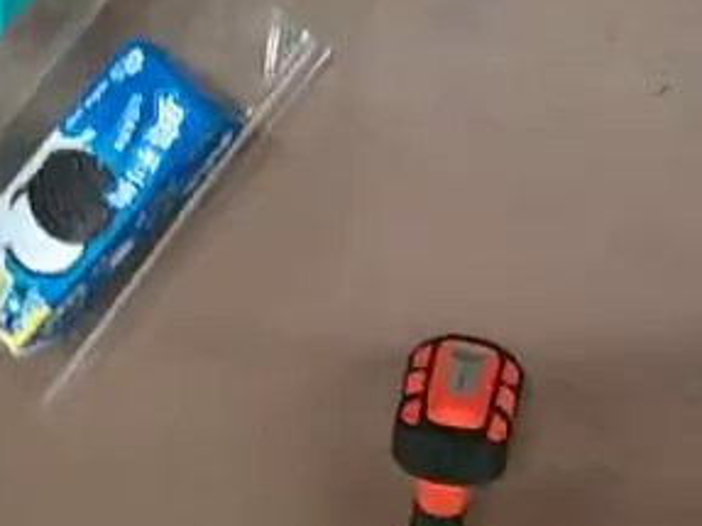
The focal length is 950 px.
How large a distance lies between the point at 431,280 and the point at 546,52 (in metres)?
0.156

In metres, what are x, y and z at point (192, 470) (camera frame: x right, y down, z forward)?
(-0.105, 0.140, 0.647)

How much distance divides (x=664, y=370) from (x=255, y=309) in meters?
0.266

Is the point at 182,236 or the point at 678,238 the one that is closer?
the point at 678,238

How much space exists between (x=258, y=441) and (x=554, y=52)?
12.29 inches

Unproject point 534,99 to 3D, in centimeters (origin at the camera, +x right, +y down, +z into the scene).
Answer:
(11.2, -10.0, 58.2)

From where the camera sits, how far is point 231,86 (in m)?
0.614

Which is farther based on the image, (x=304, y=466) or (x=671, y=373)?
(x=304, y=466)

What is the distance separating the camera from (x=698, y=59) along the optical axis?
562mm

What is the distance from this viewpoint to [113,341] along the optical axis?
0.646 meters

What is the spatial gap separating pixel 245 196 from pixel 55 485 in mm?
238

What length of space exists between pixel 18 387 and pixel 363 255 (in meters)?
0.247

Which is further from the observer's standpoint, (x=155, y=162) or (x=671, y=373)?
(x=671, y=373)

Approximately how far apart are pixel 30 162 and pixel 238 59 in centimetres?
13.7

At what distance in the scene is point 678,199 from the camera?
1.876ft

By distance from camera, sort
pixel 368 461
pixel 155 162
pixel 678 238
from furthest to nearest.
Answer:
pixel 368 461, pixel 678 238, pixel 155 162

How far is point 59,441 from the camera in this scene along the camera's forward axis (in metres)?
0.661

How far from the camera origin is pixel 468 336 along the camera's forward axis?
604mm

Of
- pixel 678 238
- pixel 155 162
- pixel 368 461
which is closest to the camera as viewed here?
pixel 155 162

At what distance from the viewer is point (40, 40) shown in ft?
2.070

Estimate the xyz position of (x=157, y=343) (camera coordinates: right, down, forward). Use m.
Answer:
(-0.123, 0.054, 0.641)

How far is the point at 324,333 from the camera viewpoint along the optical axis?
0.620 m

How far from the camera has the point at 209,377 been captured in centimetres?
63.8
